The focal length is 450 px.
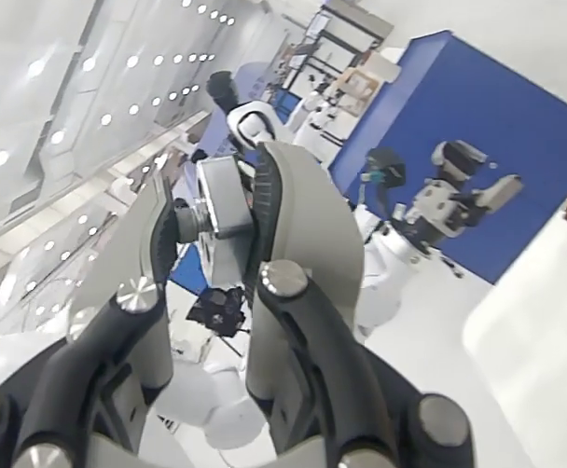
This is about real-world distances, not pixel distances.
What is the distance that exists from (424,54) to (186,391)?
139.5 cm

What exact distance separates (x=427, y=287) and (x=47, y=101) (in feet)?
15.72

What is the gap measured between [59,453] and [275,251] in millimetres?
59

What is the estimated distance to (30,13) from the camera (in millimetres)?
4160

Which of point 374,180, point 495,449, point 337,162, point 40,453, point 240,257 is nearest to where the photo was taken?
point 40,453

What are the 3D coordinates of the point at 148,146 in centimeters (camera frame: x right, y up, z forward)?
(-200.6, 138.3, 674.4)

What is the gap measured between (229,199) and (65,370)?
59 mm

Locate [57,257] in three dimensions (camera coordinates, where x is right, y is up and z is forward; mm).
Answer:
(-3041, -349, 5846)

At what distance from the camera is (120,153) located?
6.55 metres

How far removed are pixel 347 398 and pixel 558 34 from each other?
10.113ft

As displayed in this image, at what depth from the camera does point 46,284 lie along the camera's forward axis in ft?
19.10

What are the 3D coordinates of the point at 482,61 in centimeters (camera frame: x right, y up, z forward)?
(63.3, 54.5, 146.3)

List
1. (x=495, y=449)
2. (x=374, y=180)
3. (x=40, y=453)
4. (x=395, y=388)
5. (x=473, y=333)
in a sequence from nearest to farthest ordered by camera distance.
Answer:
(x=40, y=453) → (x=395, y=388) → (x=374, y=180) → (x=473, y=333) → (x=495, y=449)

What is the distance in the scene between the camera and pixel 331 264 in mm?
105

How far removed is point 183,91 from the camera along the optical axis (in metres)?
6.72

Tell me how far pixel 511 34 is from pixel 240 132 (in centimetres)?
193.7

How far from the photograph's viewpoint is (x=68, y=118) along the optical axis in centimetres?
564.7

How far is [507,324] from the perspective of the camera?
777 mm

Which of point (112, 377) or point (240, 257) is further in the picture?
point (240, 257)

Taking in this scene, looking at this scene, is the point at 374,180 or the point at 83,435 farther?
the point at 374,180

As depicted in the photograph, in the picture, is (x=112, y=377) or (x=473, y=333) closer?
(x=112, y=377)

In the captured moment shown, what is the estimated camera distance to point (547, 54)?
2532 mm

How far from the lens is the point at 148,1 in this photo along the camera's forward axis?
5.88m
